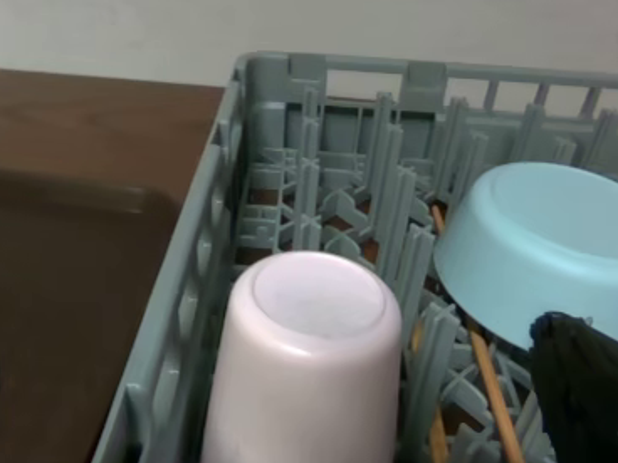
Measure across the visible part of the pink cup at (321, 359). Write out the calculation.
Physical size ~ 5.7 cm
Edge pixels: (217, 359), (400, 359)
Size in the image = 400 - 217 = 183 px
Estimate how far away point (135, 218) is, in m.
0.399
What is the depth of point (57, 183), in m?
0.423
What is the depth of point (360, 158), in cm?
44.9
